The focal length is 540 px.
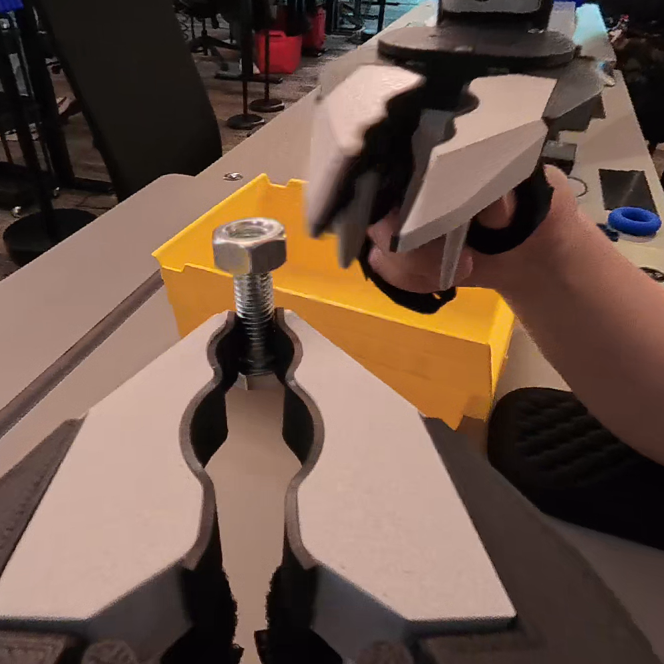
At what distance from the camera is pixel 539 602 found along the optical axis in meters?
0.068

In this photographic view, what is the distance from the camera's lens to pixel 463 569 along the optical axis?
71 mm

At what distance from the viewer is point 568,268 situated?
0.333 meters

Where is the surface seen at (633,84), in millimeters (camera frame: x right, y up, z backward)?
(952, 802, -1970)

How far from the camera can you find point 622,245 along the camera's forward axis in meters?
0.747

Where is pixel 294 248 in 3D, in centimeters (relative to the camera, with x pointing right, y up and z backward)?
(-5.2, 9.6, -63.1)

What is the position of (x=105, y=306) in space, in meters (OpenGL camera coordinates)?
(-0.252, 0.028, -0.558)

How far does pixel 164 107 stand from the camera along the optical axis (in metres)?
1.087

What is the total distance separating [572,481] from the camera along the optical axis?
39.9cm

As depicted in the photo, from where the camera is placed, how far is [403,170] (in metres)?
0.210

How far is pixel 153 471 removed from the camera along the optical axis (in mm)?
80

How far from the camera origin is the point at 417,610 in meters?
0.065
